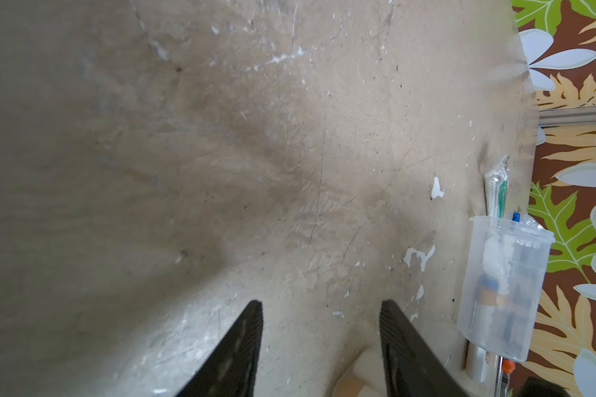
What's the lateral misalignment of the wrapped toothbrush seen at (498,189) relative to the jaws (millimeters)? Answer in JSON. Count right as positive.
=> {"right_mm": 240}
